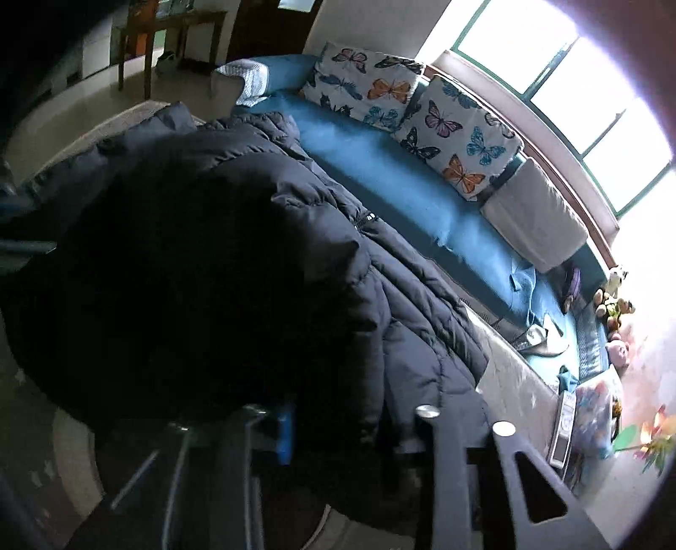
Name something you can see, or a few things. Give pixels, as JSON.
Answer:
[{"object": "remote", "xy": [564, 427]}]

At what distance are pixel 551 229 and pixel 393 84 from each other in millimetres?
1294

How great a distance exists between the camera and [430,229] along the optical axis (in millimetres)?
1022

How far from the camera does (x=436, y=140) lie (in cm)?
124.4

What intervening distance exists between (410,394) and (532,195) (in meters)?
1.673

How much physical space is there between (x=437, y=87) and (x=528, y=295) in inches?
49.46

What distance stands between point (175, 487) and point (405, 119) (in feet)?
5.649

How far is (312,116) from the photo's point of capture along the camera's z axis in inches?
45.95

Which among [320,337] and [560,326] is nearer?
[320,337]

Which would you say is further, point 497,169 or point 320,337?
point 497,169

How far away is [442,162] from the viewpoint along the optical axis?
50.53 inches

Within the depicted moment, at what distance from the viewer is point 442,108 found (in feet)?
3.746

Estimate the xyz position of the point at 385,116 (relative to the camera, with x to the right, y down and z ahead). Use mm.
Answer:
(286, -1079, 1309)

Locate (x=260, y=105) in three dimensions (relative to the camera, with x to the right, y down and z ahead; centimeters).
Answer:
(-40.8, -99.1, 107.6)

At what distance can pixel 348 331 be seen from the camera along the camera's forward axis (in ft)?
0.286

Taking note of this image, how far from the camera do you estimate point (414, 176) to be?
1183 mm

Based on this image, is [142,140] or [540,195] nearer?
[142,140]

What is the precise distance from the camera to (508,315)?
1045 millimetres
